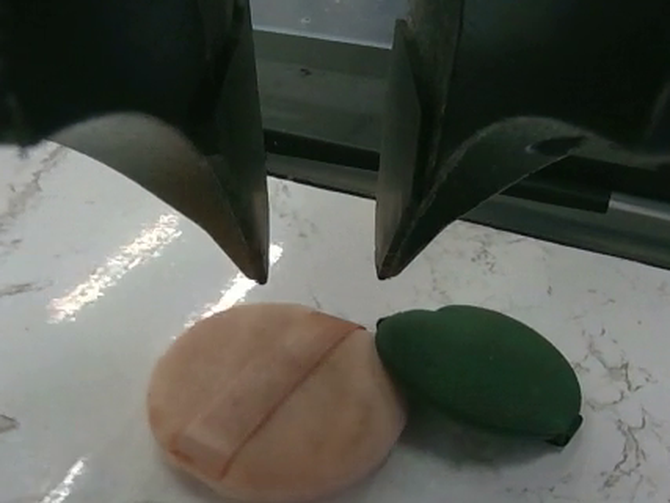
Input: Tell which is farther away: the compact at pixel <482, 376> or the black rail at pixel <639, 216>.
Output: The black rail
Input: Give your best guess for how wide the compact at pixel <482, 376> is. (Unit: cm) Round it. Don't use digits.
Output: Five centimetres
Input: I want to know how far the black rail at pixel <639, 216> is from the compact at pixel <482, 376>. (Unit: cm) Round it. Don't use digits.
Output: Twelve centimetres
